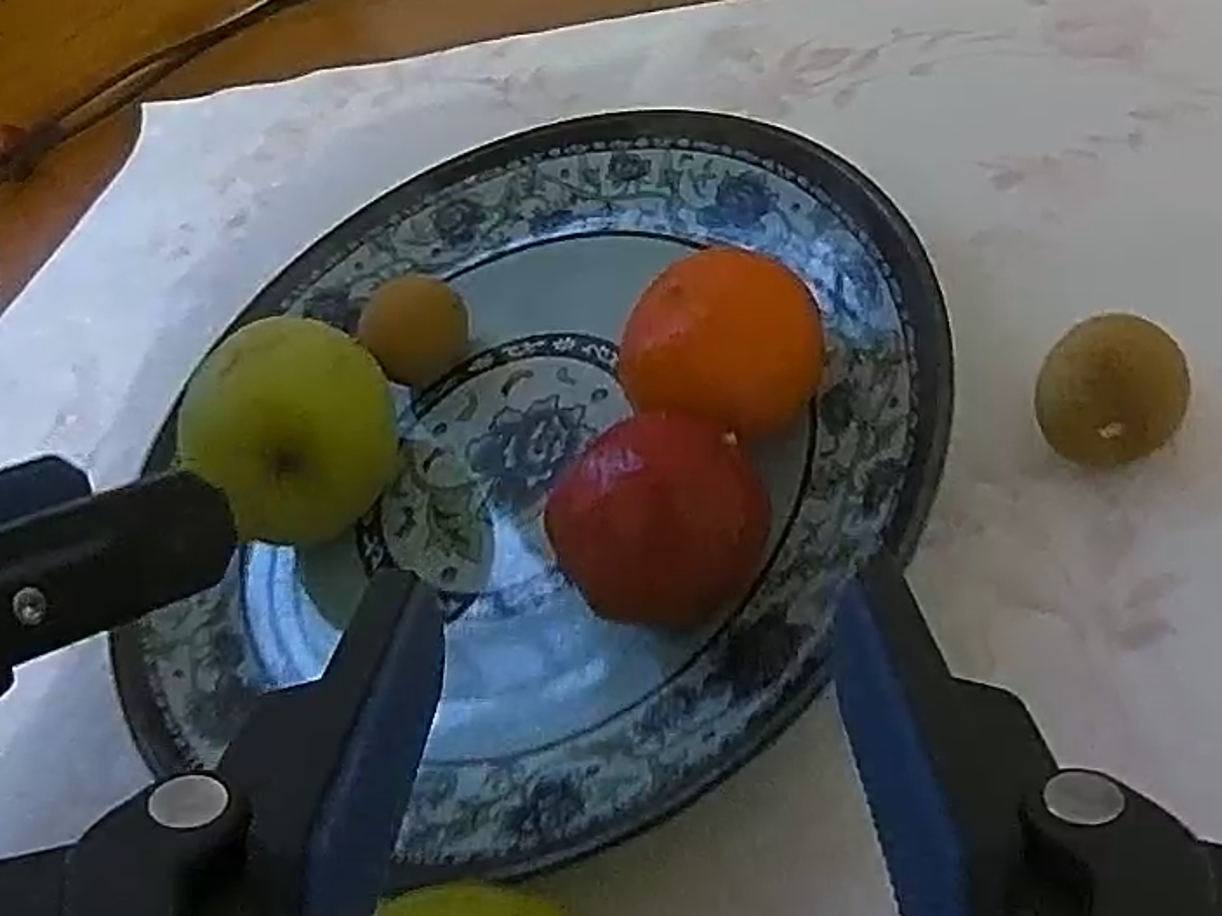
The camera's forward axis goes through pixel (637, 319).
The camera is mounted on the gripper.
Prompt: Provide the 3D position vector of the green apple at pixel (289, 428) in the camera's frame, axes x forward, y right, z up, in centimetres.
Response: (18.9, -6.5, -1.9)

